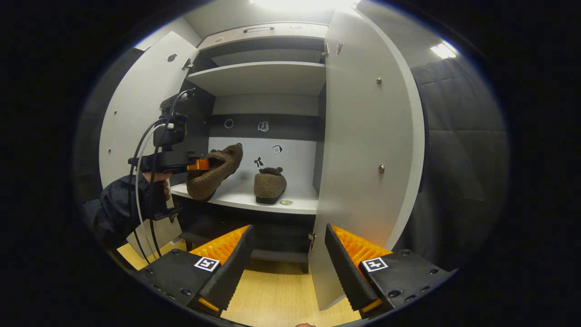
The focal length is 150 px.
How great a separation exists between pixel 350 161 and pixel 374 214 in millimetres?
90

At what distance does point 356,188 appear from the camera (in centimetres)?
15.8

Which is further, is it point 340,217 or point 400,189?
point 340,217

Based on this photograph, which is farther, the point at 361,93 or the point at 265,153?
the point at 265,153

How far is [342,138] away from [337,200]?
0.370 feet

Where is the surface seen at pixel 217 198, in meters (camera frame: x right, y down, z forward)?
(-0.215, 0.103, 0.373)

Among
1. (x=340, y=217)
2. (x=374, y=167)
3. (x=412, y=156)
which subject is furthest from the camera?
(x=340, y=217)

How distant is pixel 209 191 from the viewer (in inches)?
12.79

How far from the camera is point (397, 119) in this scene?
8.7cm

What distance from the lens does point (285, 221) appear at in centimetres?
59.3

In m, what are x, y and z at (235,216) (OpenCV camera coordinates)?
(-0.254, 0.256, 0.589)

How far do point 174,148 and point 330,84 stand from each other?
1.738 ft

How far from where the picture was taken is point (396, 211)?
0.084m

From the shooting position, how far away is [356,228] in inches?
5.50

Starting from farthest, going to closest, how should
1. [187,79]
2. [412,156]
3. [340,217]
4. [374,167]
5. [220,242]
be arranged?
1. [187,79]
2. [340,217]
3. [374,167]
4. [220,242]
5. [412,156]

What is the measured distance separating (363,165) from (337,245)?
0.323ft

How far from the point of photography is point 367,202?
0.129 meters

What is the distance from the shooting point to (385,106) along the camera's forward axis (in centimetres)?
10.1

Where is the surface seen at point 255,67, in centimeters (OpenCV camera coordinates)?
(-11.3, -35.6, 34.6)

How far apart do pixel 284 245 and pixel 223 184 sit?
355mm

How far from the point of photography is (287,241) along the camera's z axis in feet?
1.466

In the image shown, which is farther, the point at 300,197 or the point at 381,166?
the point at 300,197

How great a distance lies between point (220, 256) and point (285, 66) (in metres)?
0.503
